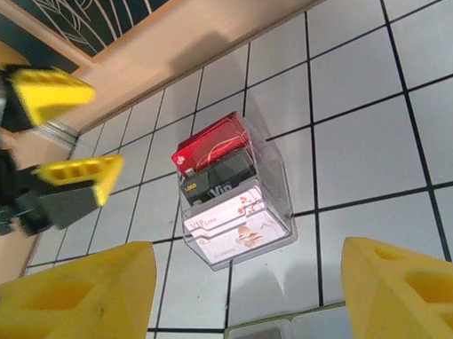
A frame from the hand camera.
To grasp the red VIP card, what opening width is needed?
3.5 centimeters
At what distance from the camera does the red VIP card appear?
36.0 centimeters
